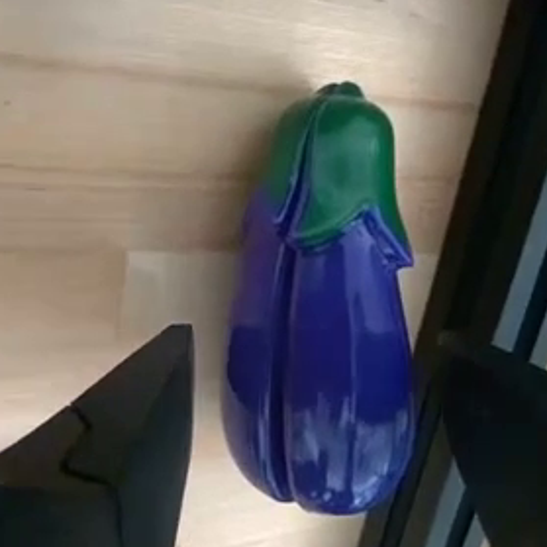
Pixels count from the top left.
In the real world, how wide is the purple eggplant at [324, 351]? 2.9 cm
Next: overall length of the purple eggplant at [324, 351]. 7.2 cm
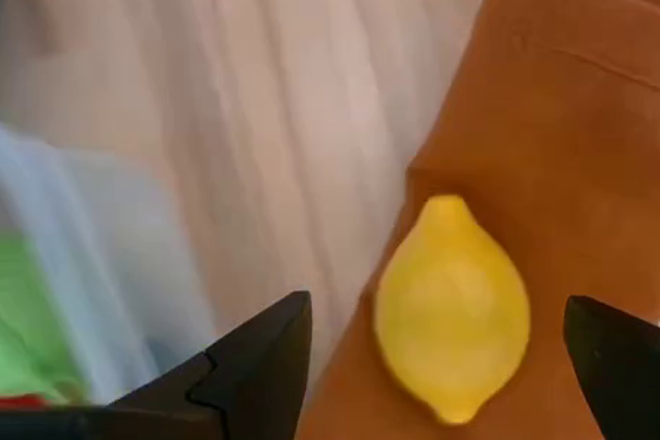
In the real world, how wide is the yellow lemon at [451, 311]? 4.7 cm
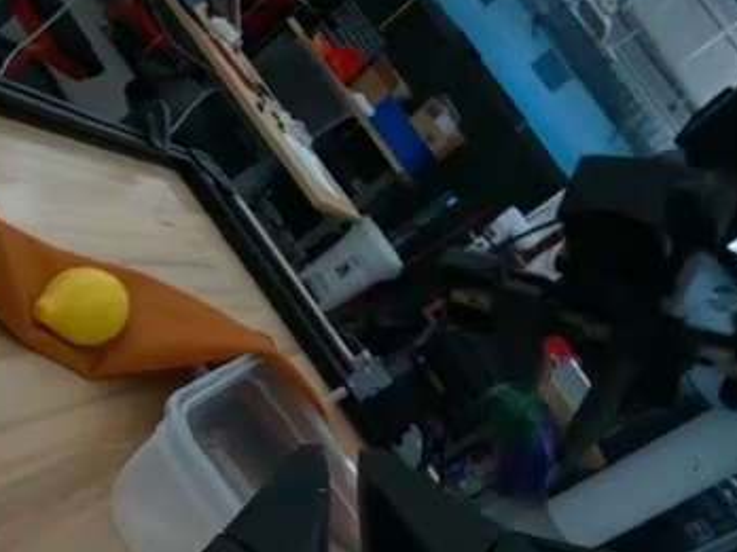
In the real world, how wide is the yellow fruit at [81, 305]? 4.6 cm
